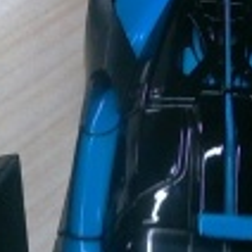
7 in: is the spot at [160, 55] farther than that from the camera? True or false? false
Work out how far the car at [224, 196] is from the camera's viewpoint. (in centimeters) 9.9 cm
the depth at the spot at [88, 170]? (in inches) 4.3 in
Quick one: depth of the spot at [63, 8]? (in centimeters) 16.5 cm
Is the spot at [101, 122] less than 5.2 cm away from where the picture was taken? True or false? false
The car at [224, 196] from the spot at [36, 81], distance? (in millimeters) 73 mm
